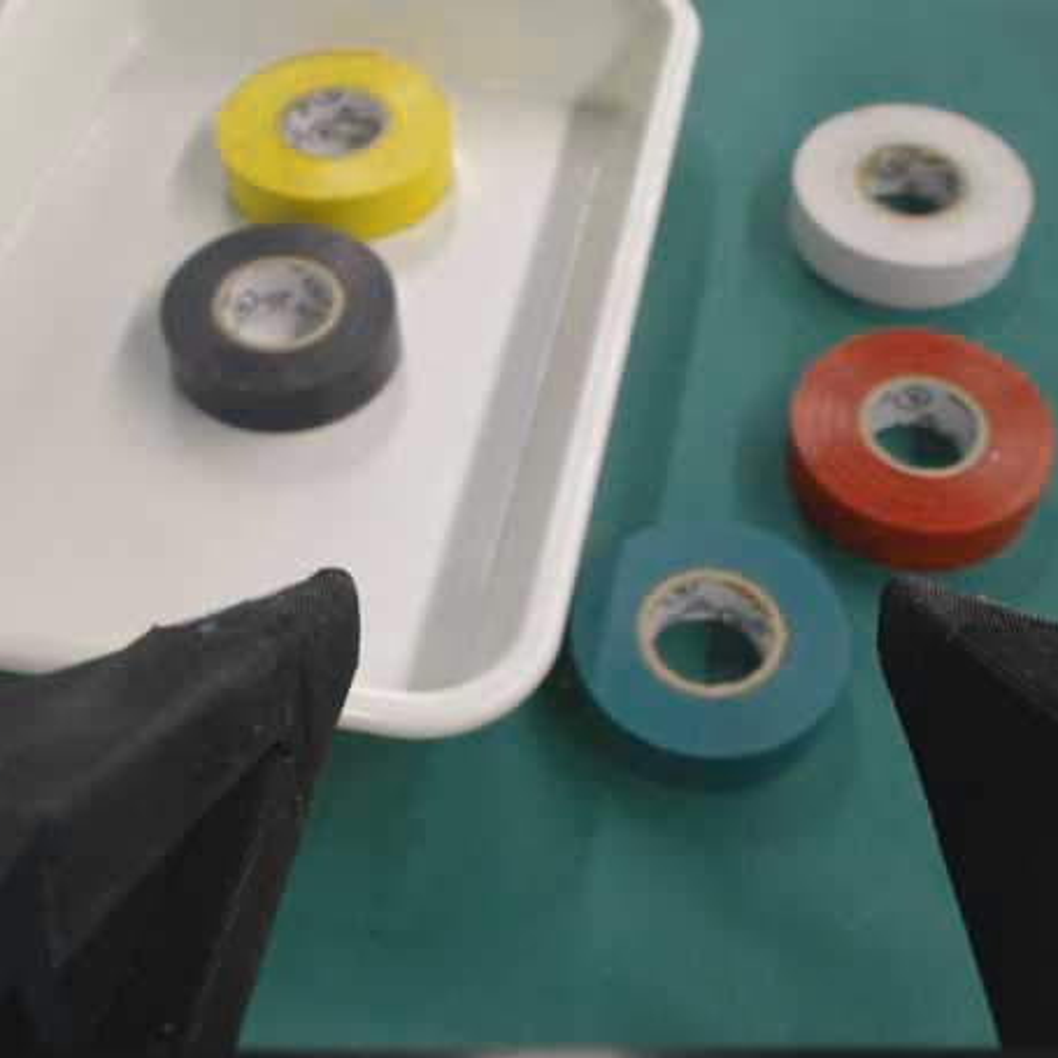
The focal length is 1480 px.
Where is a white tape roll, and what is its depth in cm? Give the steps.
Location: (912, 210)
Endpoints: (794, 206), (1033, 206)
Size in pixels = 1033 - 794 = 239 px
Real size ≈ 7.5 cm
Depth = focal length * real size / size in pixels = 1480 * 7.5 / 239 = 46.4 cm
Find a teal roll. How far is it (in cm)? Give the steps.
Location: (726, 719)
Endpoints: (573, 655), (849, 655)
Size in pixels = 849 - 573 = 276 px
Real size ≈ 6.8 cm
Depth = focal length * real size / size in pixels = 1480 * 6.8 / 276 = 36.5 cm
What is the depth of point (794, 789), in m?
0.365
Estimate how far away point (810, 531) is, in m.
0.409
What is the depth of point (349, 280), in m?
0.424
